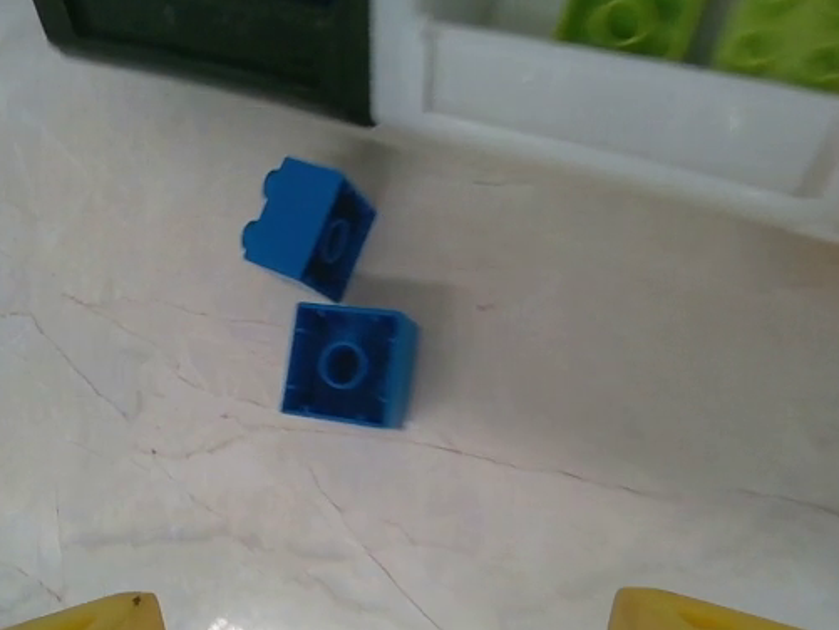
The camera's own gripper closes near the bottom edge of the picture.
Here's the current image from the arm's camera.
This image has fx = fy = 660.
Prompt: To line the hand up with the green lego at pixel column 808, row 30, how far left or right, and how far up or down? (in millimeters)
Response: That's 100 millimeters to the right and 78 millimeters up.

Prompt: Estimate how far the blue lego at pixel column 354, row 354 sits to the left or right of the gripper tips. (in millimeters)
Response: 7 millimeters to the left.

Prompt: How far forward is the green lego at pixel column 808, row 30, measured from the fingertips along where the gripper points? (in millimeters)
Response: 106 millimeters in the pointing direction.

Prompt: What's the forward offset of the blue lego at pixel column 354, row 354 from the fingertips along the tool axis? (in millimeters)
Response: 99 millimeters more.

